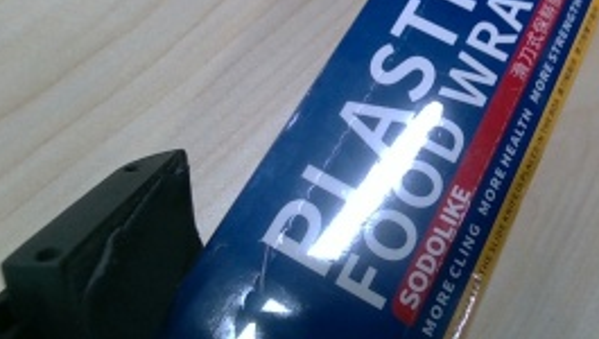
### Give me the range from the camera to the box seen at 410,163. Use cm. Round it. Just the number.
10

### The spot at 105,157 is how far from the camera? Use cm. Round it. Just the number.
15

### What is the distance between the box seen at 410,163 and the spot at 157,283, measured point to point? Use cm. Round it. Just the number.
5

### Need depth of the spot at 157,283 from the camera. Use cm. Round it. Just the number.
8

